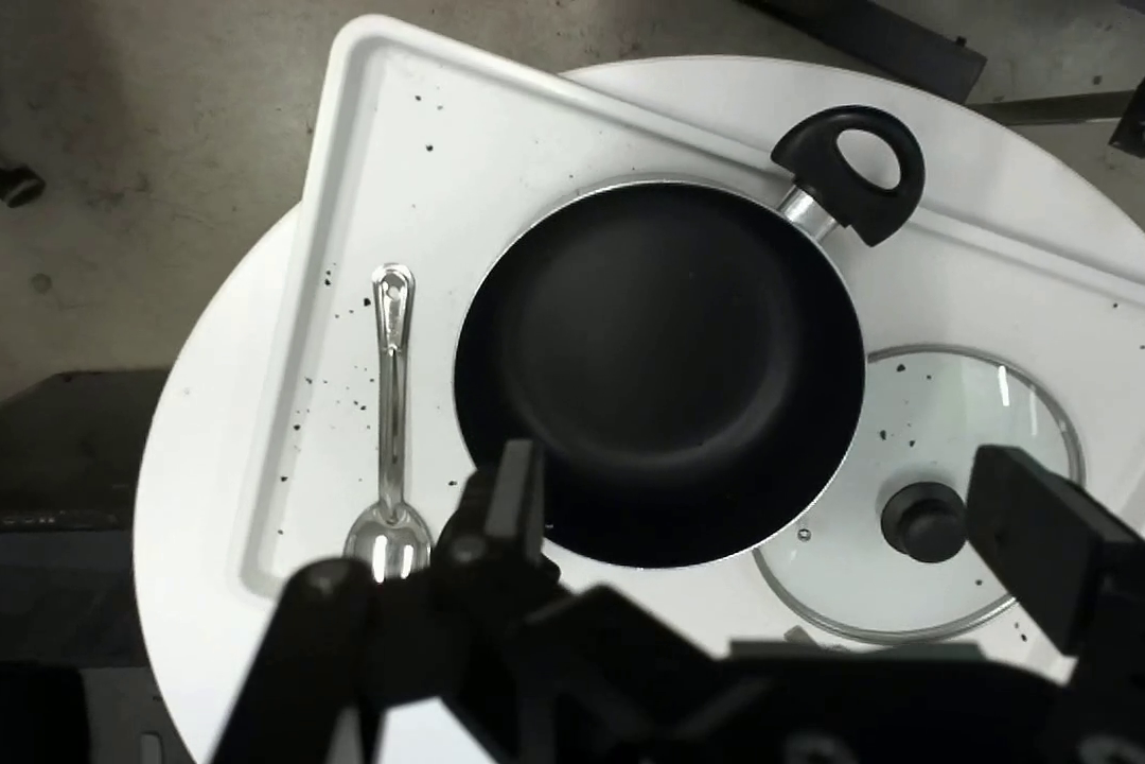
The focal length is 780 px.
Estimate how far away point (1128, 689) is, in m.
0.083
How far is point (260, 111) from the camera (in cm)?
133.0
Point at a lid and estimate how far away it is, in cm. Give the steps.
Position in the image: (870, 566)
Opposite edges: (849, 636), (1008, 364)
Apparent span = sqrt((1008 - 849)^2 + (636 - 364)^2) = 315 px
True span: about 25.3 cm
Distance from the camera = focal length * true span / apparent span = 780 * 25.3 / 315 = 62.6 cm
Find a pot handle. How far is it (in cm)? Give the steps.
Position in the image: (870, 208)
Opposite edges: (807, 118), (913, 210)
Apparent span = sqrt((913 - 807)^2 + (210 - 118)^2) = 140 px
True span: about 8.0 cm
Distance from the camera = focal length * true span / apparent span = 780 * 8.0 / 140 = 44.6 cm
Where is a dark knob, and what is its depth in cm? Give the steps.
Position in the image: (922, 513)
Opposite edges: (923, 482), (923, 561)
Apparent span = 561 - 482 = 79 px
True span: about 5.9 cm
Distance from the camera = focal length * true span / apparent span = 780 * 5.9 / 79 = 58.3 cm
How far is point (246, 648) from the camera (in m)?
0.678
